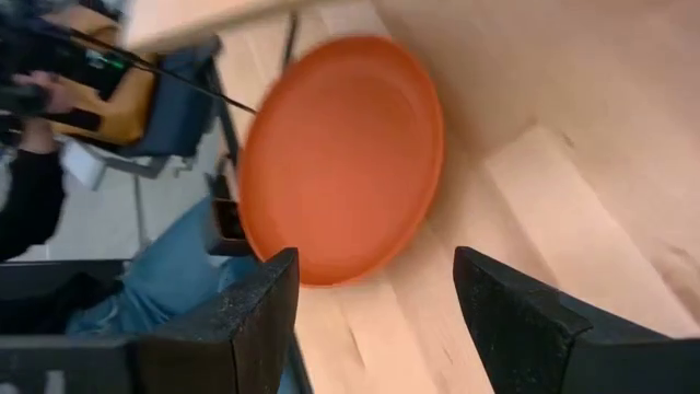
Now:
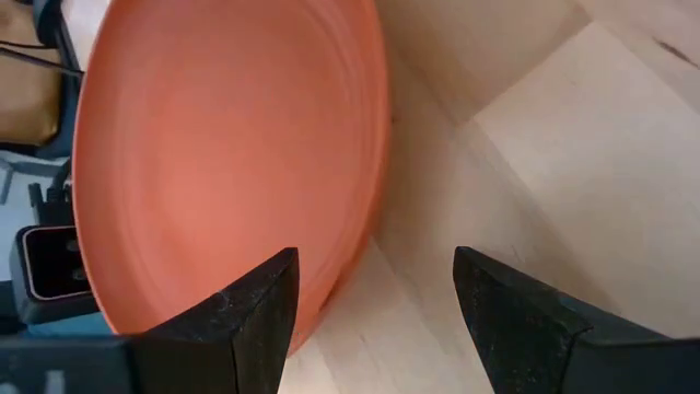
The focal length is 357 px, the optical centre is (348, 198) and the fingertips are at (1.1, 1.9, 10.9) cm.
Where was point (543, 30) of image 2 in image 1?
[520, 122]
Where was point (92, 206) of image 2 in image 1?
[250, 186]
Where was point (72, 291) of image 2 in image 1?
[239, 238]
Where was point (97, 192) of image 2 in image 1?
[252, 179]
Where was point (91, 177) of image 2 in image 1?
[251, 169]
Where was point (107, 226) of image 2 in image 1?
[256, 200]
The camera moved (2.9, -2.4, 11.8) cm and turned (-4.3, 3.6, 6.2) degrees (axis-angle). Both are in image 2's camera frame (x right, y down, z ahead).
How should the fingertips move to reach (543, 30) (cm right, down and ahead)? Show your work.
In image 1: (520, 122)
Lens distortion: small
Without the rotation = (520, 122) rotated by (4.3, -3.6, -6.2) degrees = (486, 79)
Parallax in x = 486 - 543 = -57 px
Pixels from centre = 486 - 348 = 138 px
Depth = (focal length × move right - pixels from centre × move ahead) / parallax = (357 × 2.9 - 138 × 11.8) / (-57) = (1035.3 - 1628.4) / (-57) = -593.1 / (-57) = 10.4 cm
Right of the camera ≈ 5.8 cm
Down from the camera ≈ -5.0 cm
Offset = (right, down, depth) - fingertips = (5.8, -5.0, 10.4) - (1.1, 1.9, 10.9) = (4.7, -6.9, -0.5) cm
Between the fingers? no
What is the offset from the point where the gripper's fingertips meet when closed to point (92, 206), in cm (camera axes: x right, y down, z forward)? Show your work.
In image 1: (250, 186)
Lens distortion: small
Without the rotation = (250, 186) rotated by (4.3, -3.6, -6.2) degrees = (223, 171)
Parallax in x = 223 - 92 = 131 px
Pixels from centre = 223 - 348 = -125 px
Depth = (focal length × move right - pixels from centre × move ahead) / parallax = (357 × 2.9 - (-125) × 11.8) / 131 = (1035.3 - (-1475)) / 131 = 2510.3 / 131 = 19.2 cm
Right of the camera = (x - centre x) × depth / focal length = (92 - 348) × 19.2 / 357 = -13.8 cm
Down from the camera = (y - centre y) × depth / focal length = (206 - 198) × 19.2 / 357 = 0.4 cm
Offset = (right, down, depth) - fingertips = (-13.8, 0.4, 19.2) - (1.1, 1.9, 10.9) = (-14.9, -1.5, 8.3) cm
Between the fingers? no
